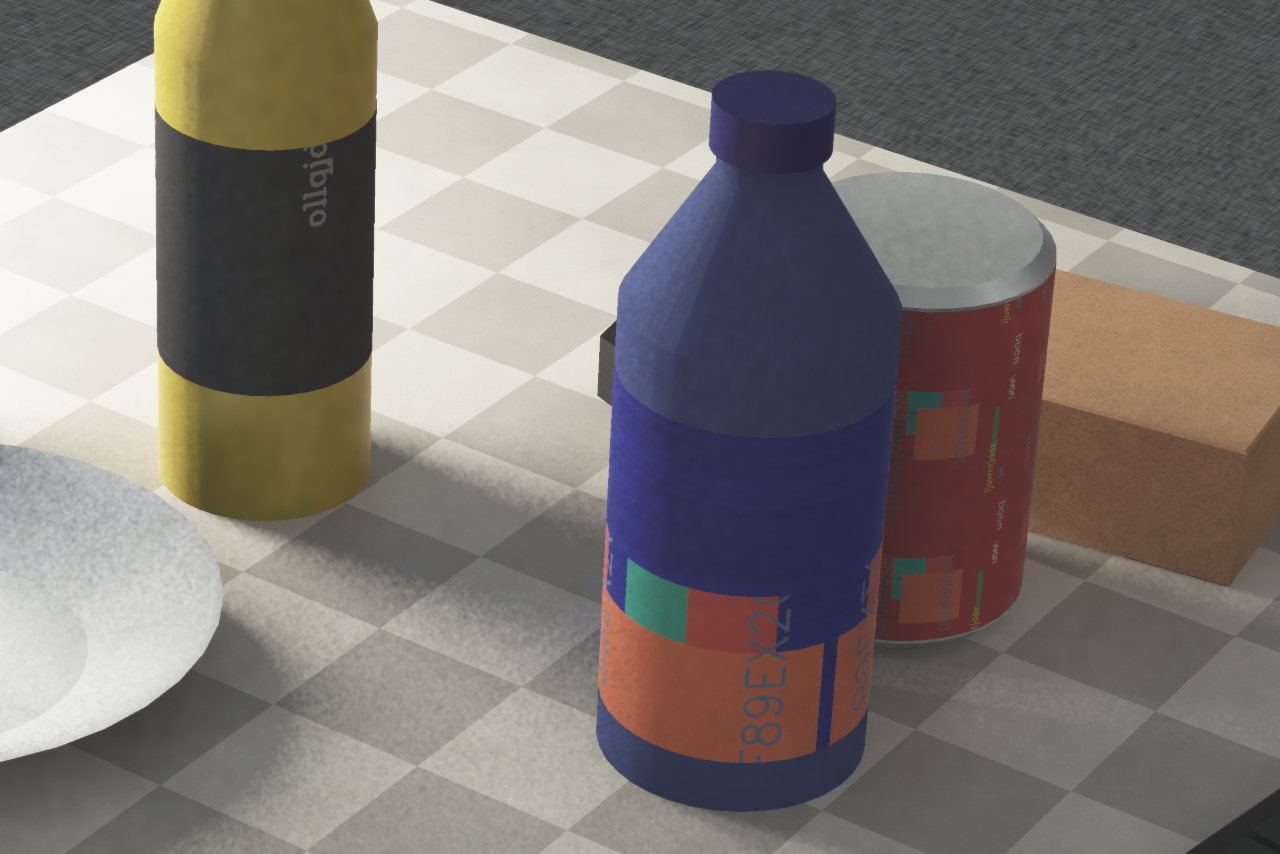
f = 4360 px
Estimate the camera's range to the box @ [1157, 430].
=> Roughly 1193 mm.
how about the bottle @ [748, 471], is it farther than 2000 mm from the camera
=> No.
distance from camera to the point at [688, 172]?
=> Roughly 1413 mm.
